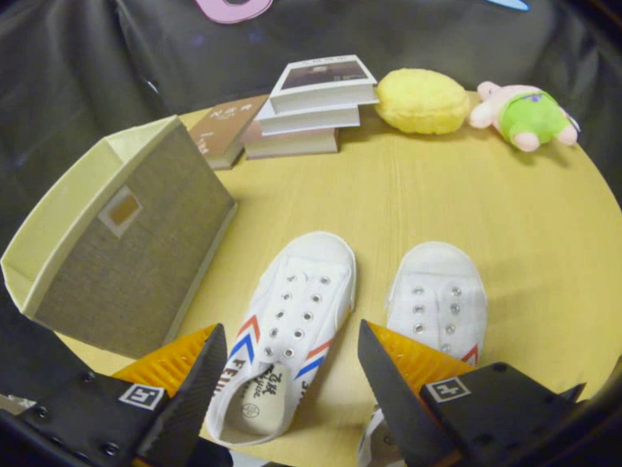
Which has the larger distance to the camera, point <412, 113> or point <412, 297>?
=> point <412, 113>
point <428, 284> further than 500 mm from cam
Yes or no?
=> no
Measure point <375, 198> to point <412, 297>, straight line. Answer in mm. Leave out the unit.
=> 182
